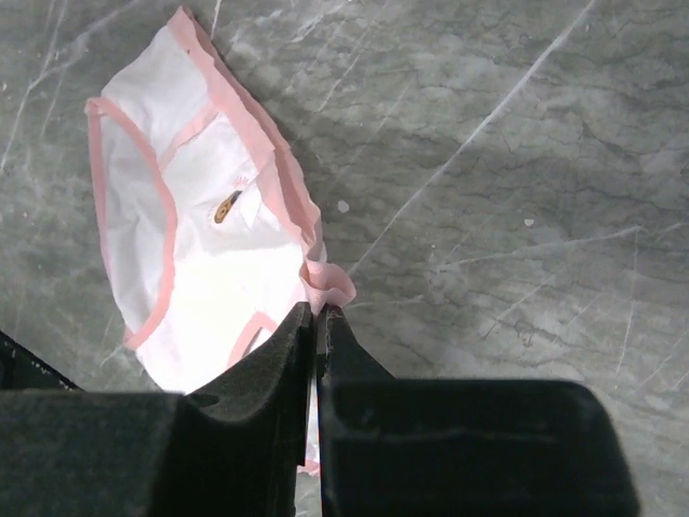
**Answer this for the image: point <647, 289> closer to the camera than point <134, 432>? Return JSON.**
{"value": false}

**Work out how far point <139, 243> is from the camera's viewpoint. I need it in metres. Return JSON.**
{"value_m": 0.325}

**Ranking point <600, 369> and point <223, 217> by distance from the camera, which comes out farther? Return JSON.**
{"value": "point <223, 217>"}

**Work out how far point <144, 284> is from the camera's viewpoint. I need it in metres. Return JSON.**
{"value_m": 0.328}

